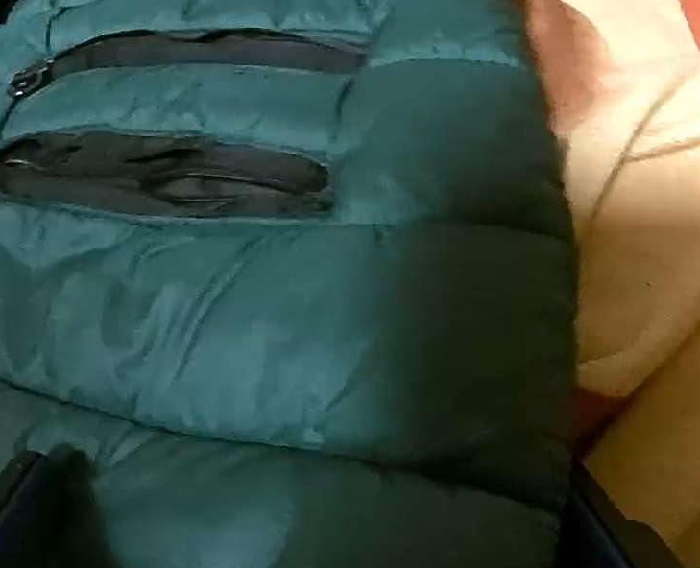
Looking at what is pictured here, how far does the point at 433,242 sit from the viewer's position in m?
0.107

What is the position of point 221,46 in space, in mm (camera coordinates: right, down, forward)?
(-34, -66, 152)

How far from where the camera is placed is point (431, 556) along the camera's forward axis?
81 mm

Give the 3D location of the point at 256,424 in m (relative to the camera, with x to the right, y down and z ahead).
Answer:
(-0.016, 0.024, 0.099)

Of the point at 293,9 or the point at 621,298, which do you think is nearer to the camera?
the point at 621,298

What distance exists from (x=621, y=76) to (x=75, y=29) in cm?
17.8

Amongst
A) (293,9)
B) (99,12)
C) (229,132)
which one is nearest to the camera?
(229,132)

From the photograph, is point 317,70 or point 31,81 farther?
point 31,81

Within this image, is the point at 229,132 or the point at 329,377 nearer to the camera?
the point at 329,377

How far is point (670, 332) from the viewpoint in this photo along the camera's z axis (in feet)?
0.355

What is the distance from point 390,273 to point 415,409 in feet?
0.083

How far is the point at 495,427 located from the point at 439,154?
2.19 inches

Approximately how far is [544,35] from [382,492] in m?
0.147

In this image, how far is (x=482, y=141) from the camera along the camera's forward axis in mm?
118

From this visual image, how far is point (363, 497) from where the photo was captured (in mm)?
87

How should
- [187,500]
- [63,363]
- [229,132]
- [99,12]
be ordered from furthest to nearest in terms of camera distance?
[99,12] → [229,132] → [63,363] → [187,500]

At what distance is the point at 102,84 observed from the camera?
0.508 feet

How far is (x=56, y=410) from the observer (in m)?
0.109

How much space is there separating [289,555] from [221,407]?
30 millimetres

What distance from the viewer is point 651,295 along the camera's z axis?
11.5cm

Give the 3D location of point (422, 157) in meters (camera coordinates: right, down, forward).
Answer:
(0.015, -0.025, 0.117)

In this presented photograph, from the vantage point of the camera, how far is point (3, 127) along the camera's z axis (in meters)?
0.162

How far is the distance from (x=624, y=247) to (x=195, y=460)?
10.1 centimetres
